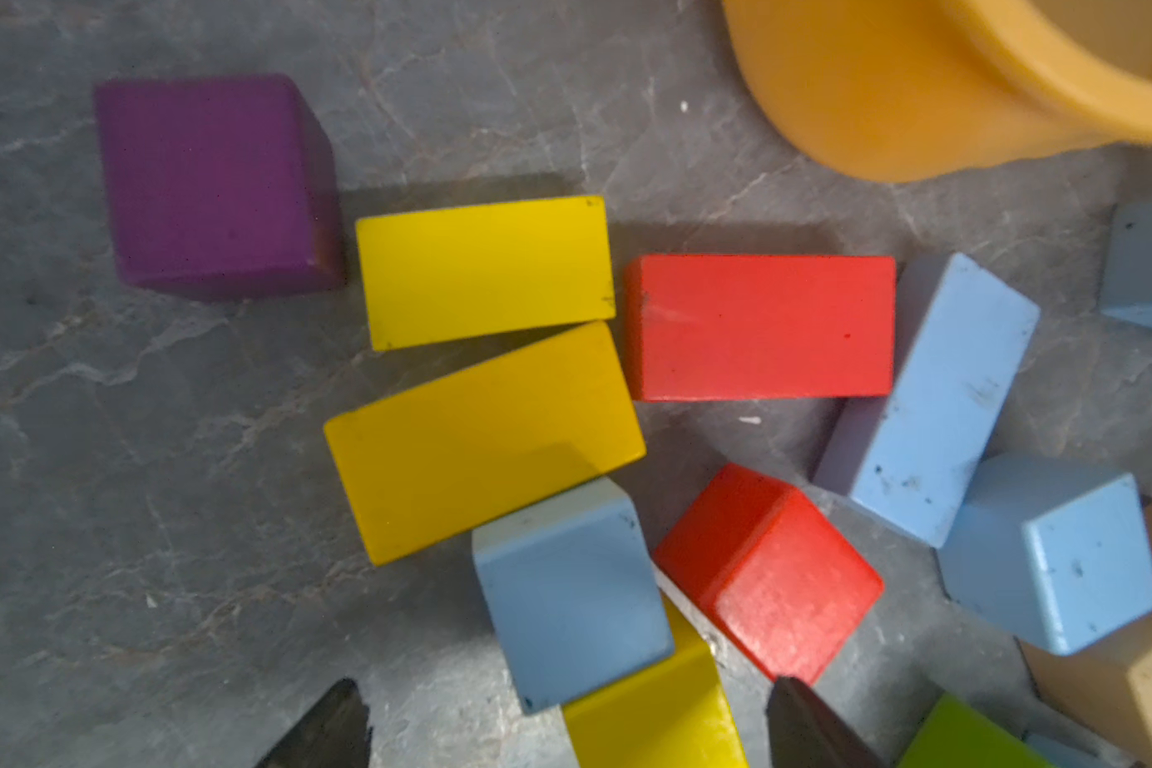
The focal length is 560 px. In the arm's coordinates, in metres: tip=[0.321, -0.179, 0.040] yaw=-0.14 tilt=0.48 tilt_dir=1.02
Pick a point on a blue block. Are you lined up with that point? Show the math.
Blue block: at (562, 557)
Where the gripper would land: (561, 671)
Error right in the picture ≈ 0.000 m
Error up in the picture ≈ 0.019 m
Picture right, in the arm's axes = (cos(yaw), sin(yaw)) = (cos(-0.14), sin(-0.14)) = (0.990, -0.140)
Picture up, in the arm's axes = (-sin(yaw), cos(yaw)) = (0.140, 0.990)
Move = error right × picture right + error up × picture up = 0.000 × (0.990, -0.140) + 0.019 × (0.140, 0.990) = (0.003, 0.019) m
Goal = tip + move = (0.321, -0.179) + (0.003, 0.019) = (0.324, -0.160) m
Distance to move = √(0.003² + 0.019²) = 0.019 m
Lined up (within 0.02 m)? 0.019 < 0.02, so yes
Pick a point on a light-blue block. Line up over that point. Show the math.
Light-blue block: at (906, 445)
Where the gripper would land: (561, 671)
Error right in the picture ≈ 0.083 m
Error up in the picture ≈ 0.033 m
Picture right, in the arm's axes = (cos(yaw), sin(yaw)) = (cos(-0.14), sin(-0.14)) = (0.990, -0.140)
Picture up, in the arm's axes = (-sin(yaw), cos(yaw)) = (0.140, 0.990)
Move = error right × picture right + error up × picture up = 0.083 × (0.990, -0.140) + 0.033 × (0.140, 0.990) = (0.087, 0.021) m
Goal = tip + move = (0.321, -0.179) + (0.087, 0.021) = (0.408, -0.158) m
Distance to move = √(0.087² + 0.021²) = 0.089 m
Lined up already (within 0.02 m)? 0.089 ≥ 0.02, so no
